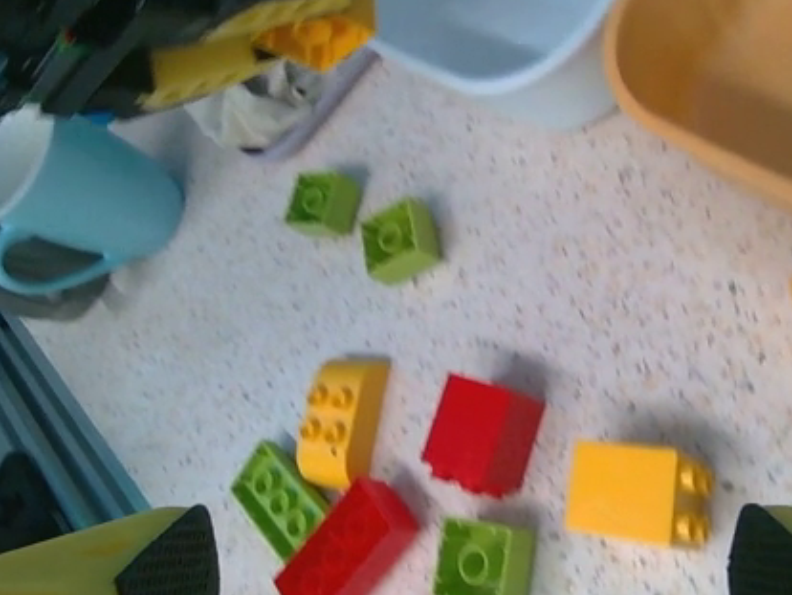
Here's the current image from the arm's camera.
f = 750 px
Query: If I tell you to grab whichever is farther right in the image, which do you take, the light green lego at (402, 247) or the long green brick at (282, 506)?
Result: the light green lego
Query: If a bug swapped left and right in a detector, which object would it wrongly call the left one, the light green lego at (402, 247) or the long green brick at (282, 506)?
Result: the light green lego
